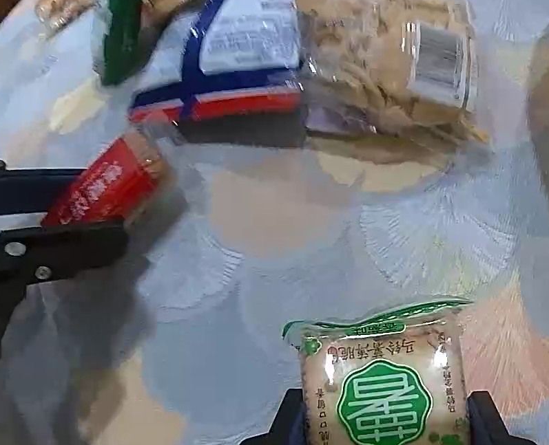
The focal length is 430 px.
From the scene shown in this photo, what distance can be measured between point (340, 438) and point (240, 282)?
72 mm

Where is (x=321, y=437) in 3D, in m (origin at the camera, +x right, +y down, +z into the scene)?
(0.010, 0.054, 0.098)

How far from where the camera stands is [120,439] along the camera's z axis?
5.63 inches

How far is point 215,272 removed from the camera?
0.16 meters

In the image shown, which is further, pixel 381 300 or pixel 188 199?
pixel 188 199

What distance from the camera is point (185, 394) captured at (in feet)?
0.47

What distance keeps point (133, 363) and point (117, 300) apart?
0.03 metres

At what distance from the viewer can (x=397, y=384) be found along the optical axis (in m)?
0.10

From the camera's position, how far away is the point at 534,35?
0.16 metres

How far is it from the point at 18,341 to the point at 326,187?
16.5cm

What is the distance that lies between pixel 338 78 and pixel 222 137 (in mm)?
62

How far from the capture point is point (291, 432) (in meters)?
0.09

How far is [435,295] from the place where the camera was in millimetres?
129

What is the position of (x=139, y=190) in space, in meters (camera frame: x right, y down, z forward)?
(-0.052, -0.014, 0.159)

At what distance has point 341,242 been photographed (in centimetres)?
14.7

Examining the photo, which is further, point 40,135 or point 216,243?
point 40,135

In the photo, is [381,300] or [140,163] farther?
[140,163]

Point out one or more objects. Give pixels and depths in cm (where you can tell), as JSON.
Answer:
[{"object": "green label", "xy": [386, 405], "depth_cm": 9.6}, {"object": "round table", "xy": [308, 233], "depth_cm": 15.3}, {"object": "clear cracker bag", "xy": [384, 47]}]
